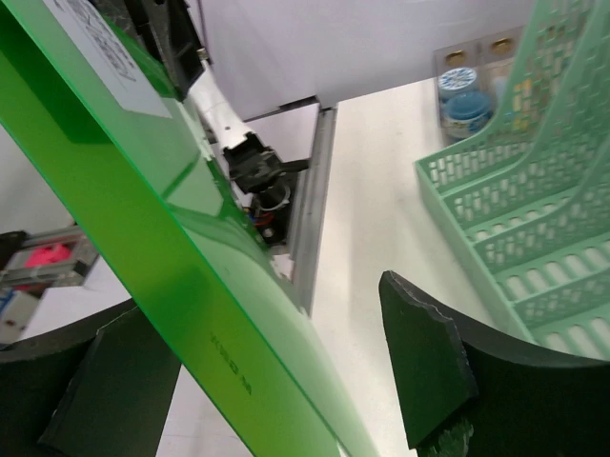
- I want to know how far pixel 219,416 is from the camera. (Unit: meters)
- 0.504 meters
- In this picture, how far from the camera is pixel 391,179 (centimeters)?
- 64.9 centimeters
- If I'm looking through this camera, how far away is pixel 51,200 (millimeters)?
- 2282 millimeters
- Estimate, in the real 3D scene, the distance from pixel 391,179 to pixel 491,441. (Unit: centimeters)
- 60.9 centimeters
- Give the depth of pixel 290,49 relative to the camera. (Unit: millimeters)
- 794 millimeters
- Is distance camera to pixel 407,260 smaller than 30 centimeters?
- No
